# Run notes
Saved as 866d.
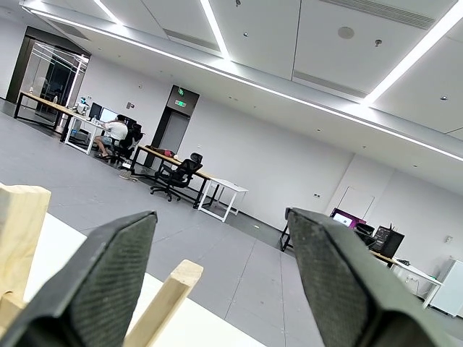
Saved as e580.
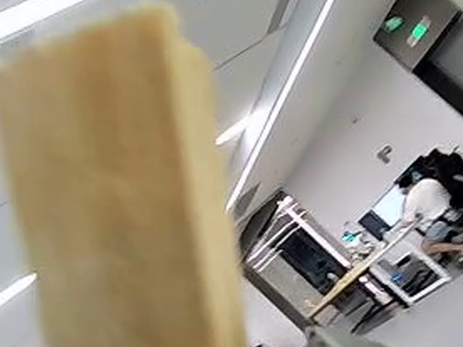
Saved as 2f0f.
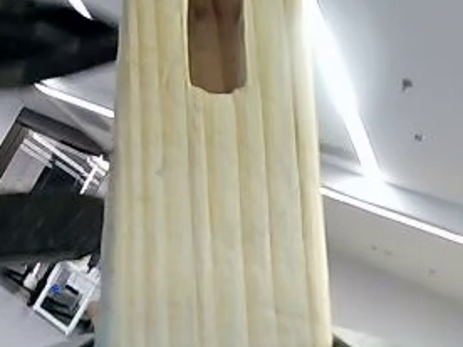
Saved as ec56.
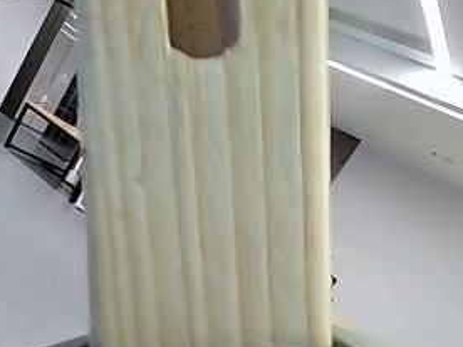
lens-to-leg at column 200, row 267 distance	3.2 in
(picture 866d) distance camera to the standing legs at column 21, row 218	8.1 in
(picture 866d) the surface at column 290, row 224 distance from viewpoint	3.7 in
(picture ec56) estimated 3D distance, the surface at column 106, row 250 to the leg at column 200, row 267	0.6 in
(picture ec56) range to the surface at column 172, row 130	3.4 in
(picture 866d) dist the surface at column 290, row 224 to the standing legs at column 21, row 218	9.8 in
